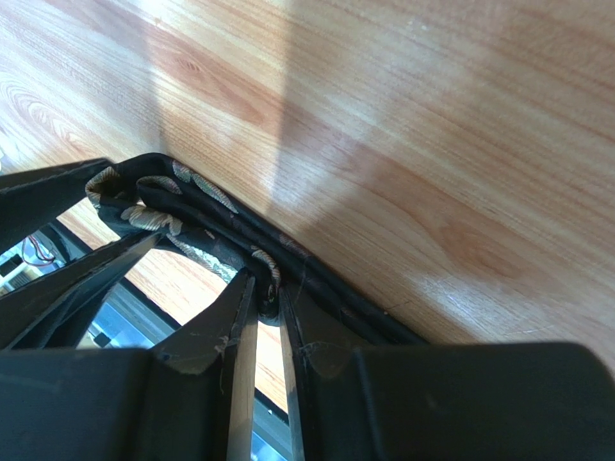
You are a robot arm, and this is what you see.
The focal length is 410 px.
(1) What's the distance from my viewpoint to the necktie near (150, 217) in centimetres? Just the number.
Solution: 14.5
(2) Give me the direct distance from the spot at pixel (68, 291) to the necktie near (150, 217). (in centimetres) Just the number.
Solution: 3.7
(3) Give me the depth of the spot at pixel (553, 192). (in centimetres) Just the number.
Solution: 7.4
(4) I'd like to know the distance between the spot at pixel (553, 192) and the spot at pixel (432, 221). (in centimetres) Just the number.
Solution: 2.6
